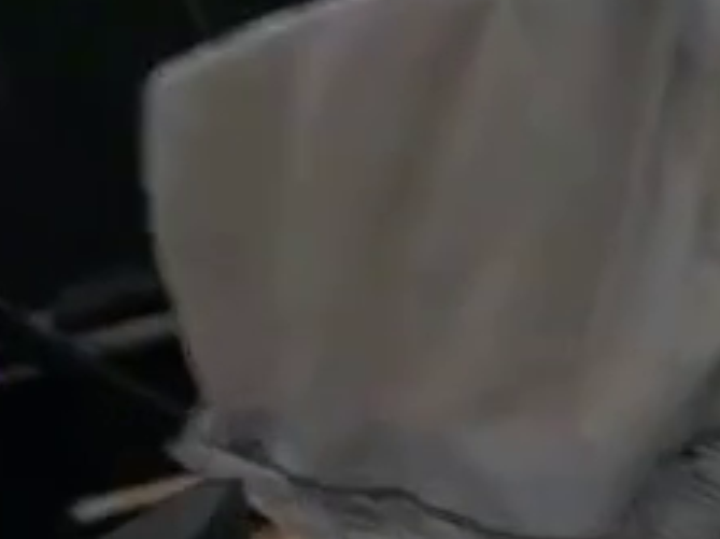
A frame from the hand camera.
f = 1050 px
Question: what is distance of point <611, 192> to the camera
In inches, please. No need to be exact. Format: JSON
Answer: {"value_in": 7}

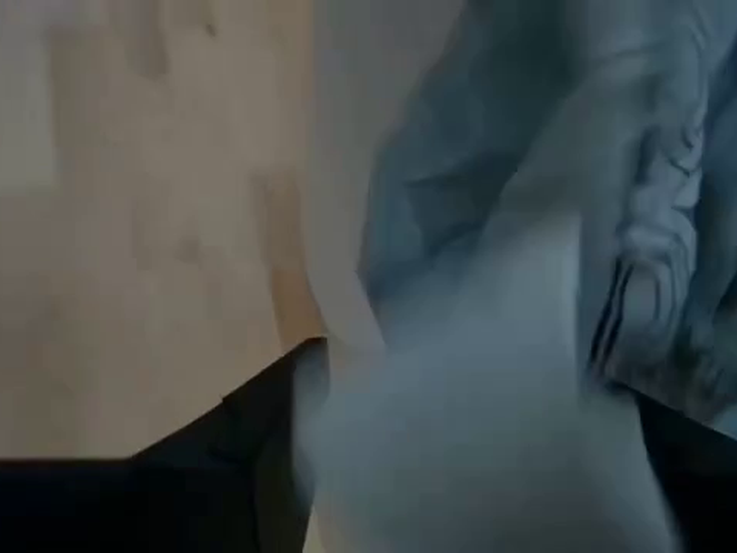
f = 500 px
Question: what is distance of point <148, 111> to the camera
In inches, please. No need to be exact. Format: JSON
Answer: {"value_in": 15}

